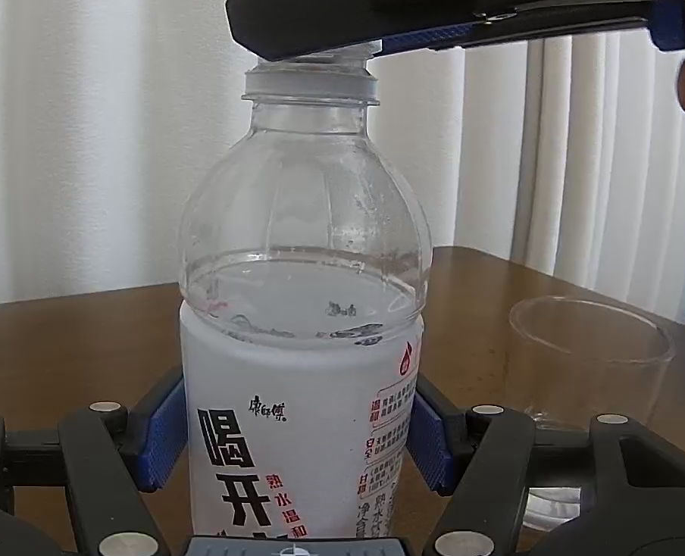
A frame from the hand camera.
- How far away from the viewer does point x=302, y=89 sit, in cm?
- 11.4 cm
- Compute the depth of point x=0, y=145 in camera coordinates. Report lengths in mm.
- 417 mm
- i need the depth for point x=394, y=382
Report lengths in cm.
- 12.0 cm
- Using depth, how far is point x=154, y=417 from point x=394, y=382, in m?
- 0.051 m
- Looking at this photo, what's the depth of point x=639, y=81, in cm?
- 74.9 cm
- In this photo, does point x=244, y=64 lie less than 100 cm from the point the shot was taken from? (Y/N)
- Y
